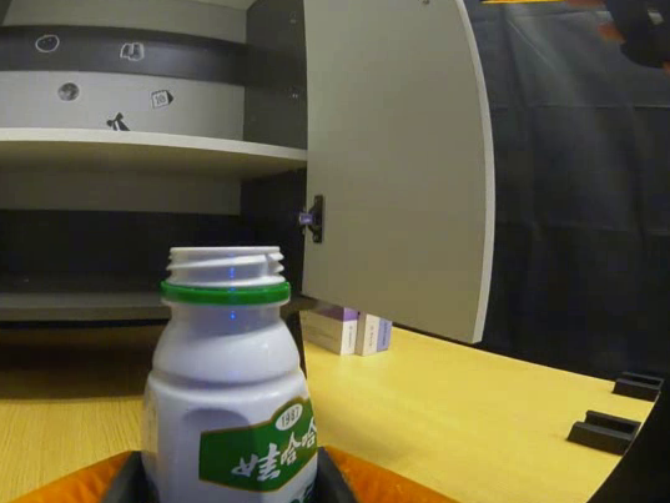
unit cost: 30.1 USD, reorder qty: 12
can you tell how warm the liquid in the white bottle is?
No, I can't tell the temperature of anything in the bottle from a photo.
Give me the depth of pixel (443, 195). Answer in mm.
329 millimeters
Which of pixel (200, 358) and pixel (74, 255) is at the front, depth-wise?
Pixel (200, 358)
does pixel (89, 46) exceed 200 millimeters in distance from the camera
Write 1 for yes and 0 for no.
1
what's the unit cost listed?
The unit cost listed is 30.1 USD.
Guess how far the white bottle at (228, 437) is from the lens. Answer in mm.
97 millimeters
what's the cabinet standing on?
The cabinet is standing on a yellowish wood-look tabletop.
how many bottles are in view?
Just one.
